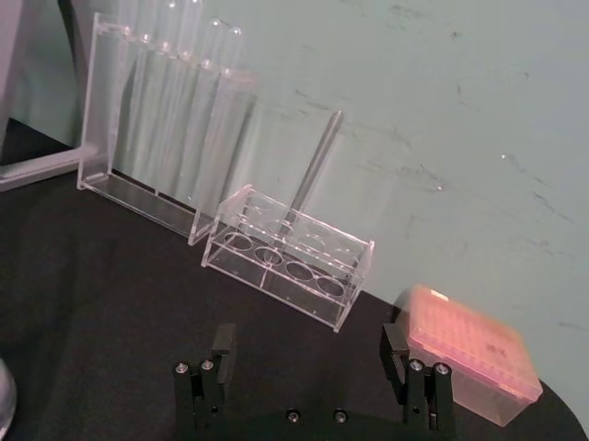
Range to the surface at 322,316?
14.5 inches
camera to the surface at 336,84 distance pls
14.5 inches
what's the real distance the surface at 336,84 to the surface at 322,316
9.3 inches
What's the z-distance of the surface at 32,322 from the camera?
10.1 inches
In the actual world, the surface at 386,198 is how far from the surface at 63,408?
13.0 inches
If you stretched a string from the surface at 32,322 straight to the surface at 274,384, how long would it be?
7.2 inches
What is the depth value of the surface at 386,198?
15.5 inches
